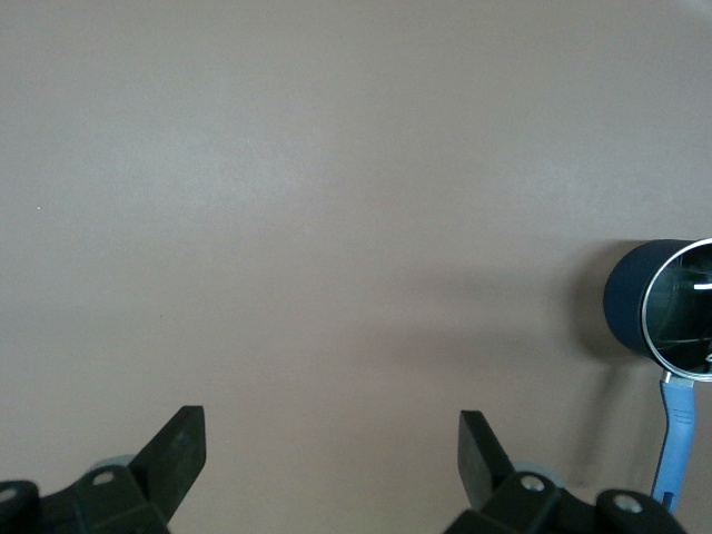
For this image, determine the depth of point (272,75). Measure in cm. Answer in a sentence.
Point (272,75) lies at roughly 53.9 cm from the camera.
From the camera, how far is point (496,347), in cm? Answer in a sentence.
The distance from the camera to point (496,347) comes out to 58.7 cm.
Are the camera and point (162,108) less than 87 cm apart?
Yep.
